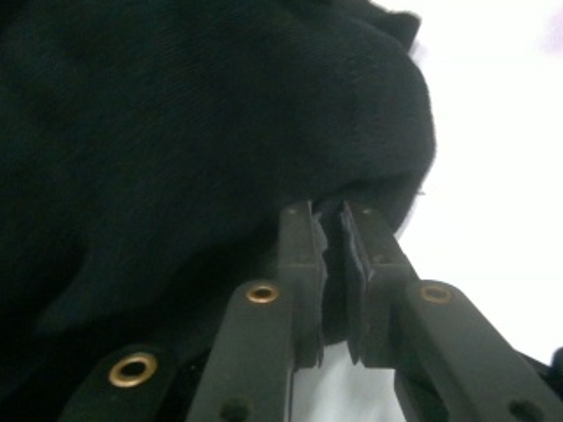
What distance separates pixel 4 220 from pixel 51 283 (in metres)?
0.018

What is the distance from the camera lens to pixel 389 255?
0.259 ft

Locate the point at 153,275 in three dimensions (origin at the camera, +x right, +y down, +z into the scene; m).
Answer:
(-0.033, 0.017, 0.100)

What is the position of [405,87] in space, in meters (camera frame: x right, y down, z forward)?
(0.044, -0.044, 0.135)

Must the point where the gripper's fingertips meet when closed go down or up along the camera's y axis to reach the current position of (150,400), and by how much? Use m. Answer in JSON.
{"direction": "down", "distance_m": 0.019}

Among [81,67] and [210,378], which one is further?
[81,67]

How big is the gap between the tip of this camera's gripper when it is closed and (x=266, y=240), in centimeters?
1.7

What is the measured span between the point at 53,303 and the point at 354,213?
3.13 inches

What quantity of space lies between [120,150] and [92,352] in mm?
53

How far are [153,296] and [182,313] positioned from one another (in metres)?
0.012

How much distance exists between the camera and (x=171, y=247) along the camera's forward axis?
0.100 m

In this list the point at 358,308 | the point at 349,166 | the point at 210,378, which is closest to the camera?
the point at 210,378

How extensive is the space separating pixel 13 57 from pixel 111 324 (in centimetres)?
7.1

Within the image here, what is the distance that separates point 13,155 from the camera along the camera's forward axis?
0.090 m

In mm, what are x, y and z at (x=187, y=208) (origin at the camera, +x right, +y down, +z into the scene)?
(-24, -1, 100)

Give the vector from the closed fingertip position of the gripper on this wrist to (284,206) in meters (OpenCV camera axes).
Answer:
(-0.012, -0.009, 0.001)

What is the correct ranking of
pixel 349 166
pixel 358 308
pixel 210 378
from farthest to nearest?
1. pixel 349 166
2. pixel 358 308
3. pixel 210 378

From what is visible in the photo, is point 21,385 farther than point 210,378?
Yes

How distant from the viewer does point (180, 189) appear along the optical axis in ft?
0.324

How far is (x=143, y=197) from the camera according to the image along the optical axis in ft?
0.314

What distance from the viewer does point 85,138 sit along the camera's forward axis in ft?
0.308

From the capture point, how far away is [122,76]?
9.7 cm

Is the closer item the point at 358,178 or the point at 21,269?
the point at 21,269

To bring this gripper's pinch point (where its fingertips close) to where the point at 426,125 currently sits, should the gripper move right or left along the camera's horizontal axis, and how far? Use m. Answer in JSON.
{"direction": "right", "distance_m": 0.041}

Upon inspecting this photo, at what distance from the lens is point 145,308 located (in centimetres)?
10.2

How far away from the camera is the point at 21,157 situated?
0.091 metres

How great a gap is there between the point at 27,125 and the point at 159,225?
39mm
